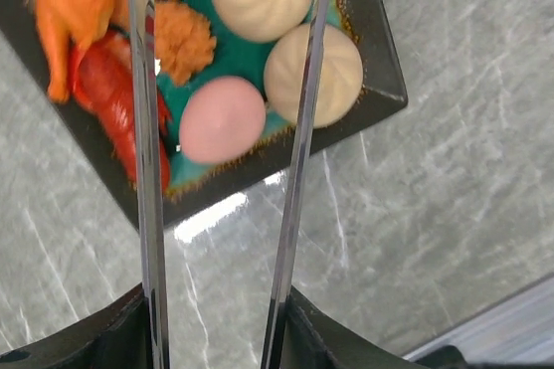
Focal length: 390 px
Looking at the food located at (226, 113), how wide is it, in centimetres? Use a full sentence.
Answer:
The breadth of the food located at (226, 113) is about 5.1 centimetres.
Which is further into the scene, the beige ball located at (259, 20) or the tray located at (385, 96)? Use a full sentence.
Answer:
Between the beige ball located at (259, 20) and the tray located at (385, 96), the object deeper in the scene is the tray.
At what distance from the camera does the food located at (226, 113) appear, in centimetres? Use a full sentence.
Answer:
Looking through the camera, the food located at (226, 113) is about 22.8 centimetres away.
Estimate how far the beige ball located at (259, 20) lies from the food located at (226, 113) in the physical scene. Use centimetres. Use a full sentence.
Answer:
The estimated distance from the beige ball located at (259, 20) to the food located at (226, 113) is 5.4 centimetres.
